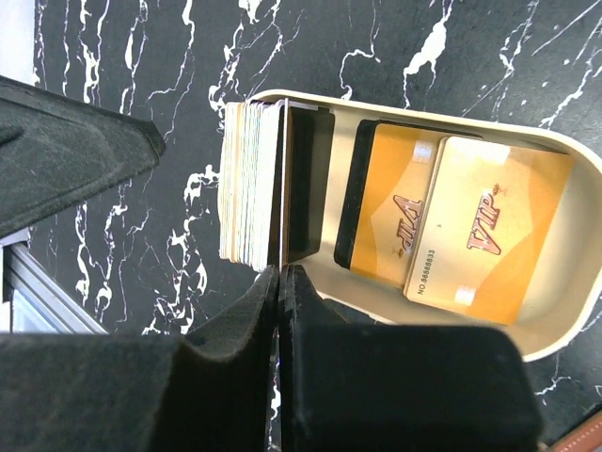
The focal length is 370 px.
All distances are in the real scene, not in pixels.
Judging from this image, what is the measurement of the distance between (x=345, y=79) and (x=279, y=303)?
15.9 centimetres

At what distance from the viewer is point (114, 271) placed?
375 mm

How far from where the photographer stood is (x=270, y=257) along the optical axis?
0.194 meters

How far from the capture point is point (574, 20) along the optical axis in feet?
0.521

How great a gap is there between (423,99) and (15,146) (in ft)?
0.584

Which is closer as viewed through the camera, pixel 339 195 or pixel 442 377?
pixel 442 377

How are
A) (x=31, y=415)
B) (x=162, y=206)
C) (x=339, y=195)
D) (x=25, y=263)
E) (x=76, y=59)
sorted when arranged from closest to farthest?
(x=31, y=415) → (x=339, y=195) → (x=162, y=206) → (x=76, y=59) → (x=25, y=263)

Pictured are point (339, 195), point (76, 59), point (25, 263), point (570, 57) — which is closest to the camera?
point (570, 57)

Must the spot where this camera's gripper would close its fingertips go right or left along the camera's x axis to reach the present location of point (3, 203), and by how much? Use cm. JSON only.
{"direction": "left", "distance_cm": 7.5}

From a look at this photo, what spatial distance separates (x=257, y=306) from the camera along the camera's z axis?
96 millimetres

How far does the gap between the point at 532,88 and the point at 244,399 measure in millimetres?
188

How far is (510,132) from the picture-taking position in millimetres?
152

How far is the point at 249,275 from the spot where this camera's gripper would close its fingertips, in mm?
137

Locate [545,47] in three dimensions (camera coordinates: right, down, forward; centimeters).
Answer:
(11.0, -8.2, 16.5)

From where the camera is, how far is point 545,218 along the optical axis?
166 millimetres

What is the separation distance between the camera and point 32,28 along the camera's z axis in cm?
36.6

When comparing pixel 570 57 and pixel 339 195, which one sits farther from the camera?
pixel 339 195

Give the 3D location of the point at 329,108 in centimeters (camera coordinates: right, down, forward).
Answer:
(1.6, -6.7, 20.6)

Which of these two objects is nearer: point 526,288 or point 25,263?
point 526,288

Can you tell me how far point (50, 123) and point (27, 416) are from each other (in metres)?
0.099

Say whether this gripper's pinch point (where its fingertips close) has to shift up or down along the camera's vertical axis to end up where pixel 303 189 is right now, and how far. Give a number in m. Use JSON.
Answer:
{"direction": "up", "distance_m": 0.038}

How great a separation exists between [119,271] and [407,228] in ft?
0.978

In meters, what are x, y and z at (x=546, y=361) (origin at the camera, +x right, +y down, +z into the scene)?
(0.127, 0.068, 0.189)

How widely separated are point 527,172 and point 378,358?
16.6 cm

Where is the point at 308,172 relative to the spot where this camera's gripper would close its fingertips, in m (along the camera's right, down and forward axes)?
(0.012, -0.048, 0.054)

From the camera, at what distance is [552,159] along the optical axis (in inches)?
6.31

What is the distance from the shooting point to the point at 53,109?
0.102 m
